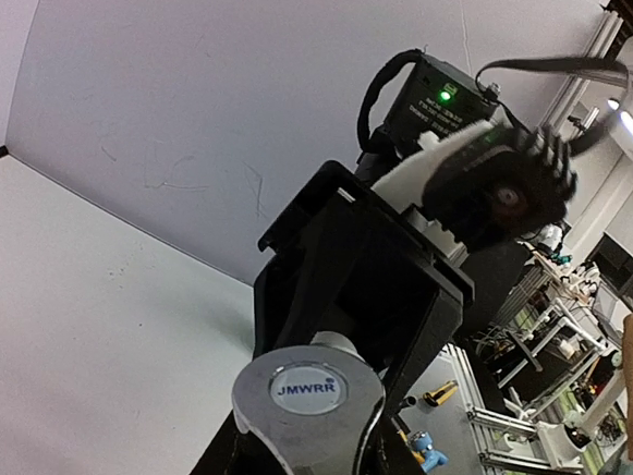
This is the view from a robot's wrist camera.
Estimate how far from the lens the spot at (608, 241) is.
(A) 255 inches
(B) 382 inches
(C) 573 inches
(D) 170 inches
D
Please report the distance between the lens and the spot at (450, 141).
(A) 9 inches
(B) 5 inches
B
Need depth of the spot at (490, 319) from the camera.
(A) 107 inches
(B) 61 inches
B
Is the spot at (513, 296) farther from the camera than the spot at (473, 240), or is it the other way around?
(A) the spot at (473, 240)
(B) the spot at (513, 296)
B
The spot at (218, 400) from the spot at (174, 357), distance?
(A) 4 inches
(B) 7 inches
A
how about the spot at (174, 357), is it farther than 10 inches from the camera
(A) Yes
(B) No
A
Would the spot at (218, 400) be more than 40 inches from the camera in this shot?
(A) No
(B) Yes
A
